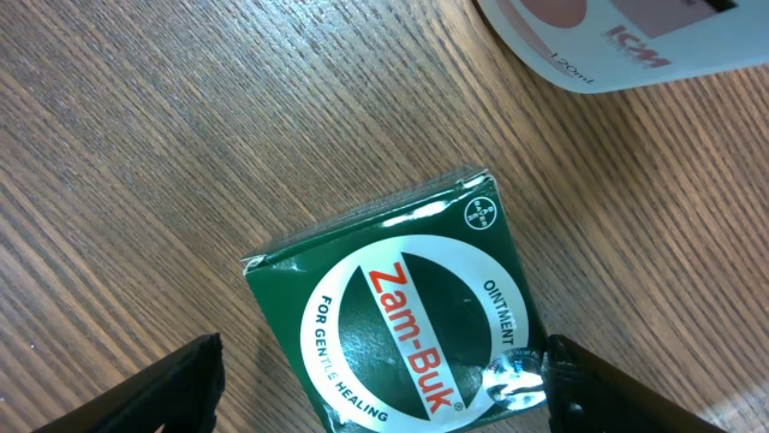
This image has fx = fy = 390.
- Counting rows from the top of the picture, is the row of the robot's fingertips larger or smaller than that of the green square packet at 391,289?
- The row number is larger for the robot's fingertips.
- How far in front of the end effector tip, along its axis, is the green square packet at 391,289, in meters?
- Looks like 0.005 m.
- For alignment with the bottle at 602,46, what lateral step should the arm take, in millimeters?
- For the bottle at 602,46: 41 mm to the right.
